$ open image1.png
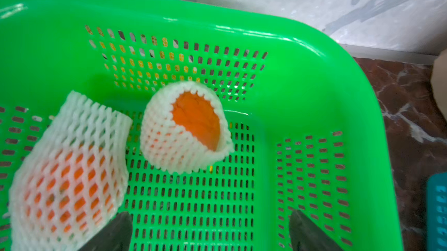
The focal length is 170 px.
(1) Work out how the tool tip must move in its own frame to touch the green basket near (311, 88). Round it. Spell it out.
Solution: Right by eight centimetres, up by five centimetres and forward by six centimetres
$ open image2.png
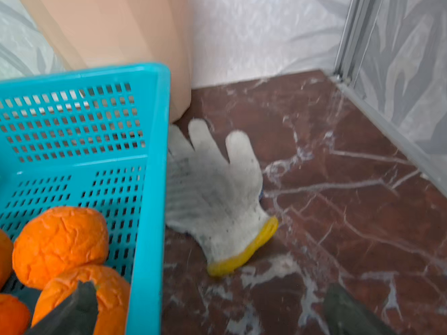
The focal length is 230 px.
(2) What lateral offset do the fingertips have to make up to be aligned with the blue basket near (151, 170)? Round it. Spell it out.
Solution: Left by four centimetres
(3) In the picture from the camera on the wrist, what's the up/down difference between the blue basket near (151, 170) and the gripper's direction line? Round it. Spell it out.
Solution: Up by two centimetres
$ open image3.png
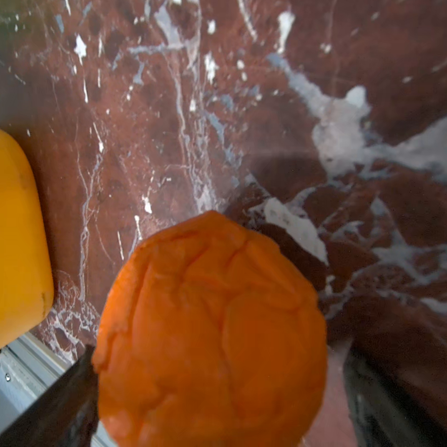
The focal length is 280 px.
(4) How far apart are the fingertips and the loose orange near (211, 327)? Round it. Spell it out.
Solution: Three centimetres
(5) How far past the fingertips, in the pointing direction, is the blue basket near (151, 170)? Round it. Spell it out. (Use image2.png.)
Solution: Six centimetres
